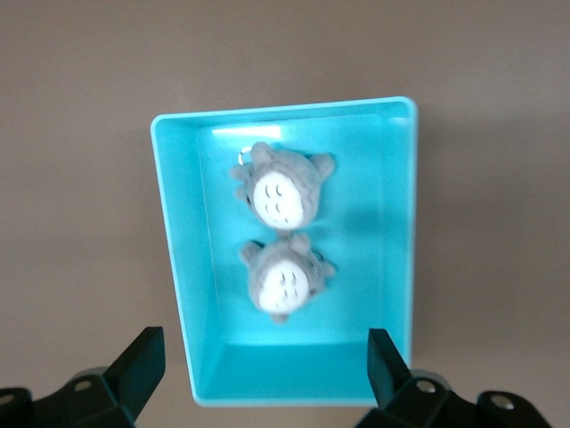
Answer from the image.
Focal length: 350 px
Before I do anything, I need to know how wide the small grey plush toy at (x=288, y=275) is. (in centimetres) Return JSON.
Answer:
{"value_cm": 9.0}
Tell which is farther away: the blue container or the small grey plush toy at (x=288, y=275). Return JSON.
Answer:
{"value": "blue container"}
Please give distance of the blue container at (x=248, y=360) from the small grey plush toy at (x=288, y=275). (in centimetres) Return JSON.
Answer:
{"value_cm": 15.6}
